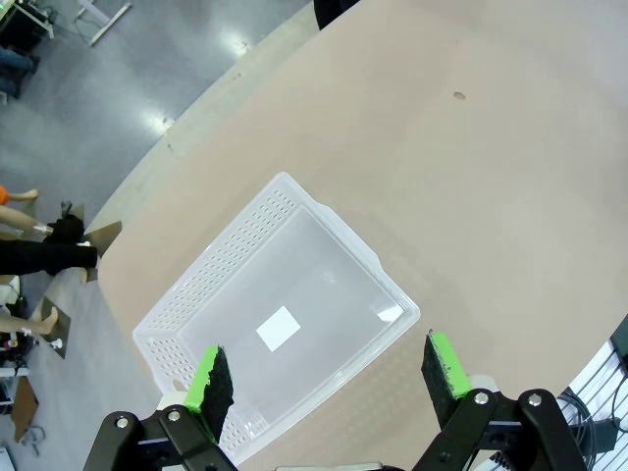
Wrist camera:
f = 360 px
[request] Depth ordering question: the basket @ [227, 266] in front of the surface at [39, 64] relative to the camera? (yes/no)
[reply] yes
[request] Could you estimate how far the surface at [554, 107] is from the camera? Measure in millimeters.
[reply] 372 mm
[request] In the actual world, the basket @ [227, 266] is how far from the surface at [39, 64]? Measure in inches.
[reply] 149.0 in
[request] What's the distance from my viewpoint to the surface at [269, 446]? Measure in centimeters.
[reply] 40.7 cm
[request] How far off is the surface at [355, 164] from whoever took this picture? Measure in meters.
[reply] 0.438 m
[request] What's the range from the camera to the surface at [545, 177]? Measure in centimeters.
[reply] 36.6 cm
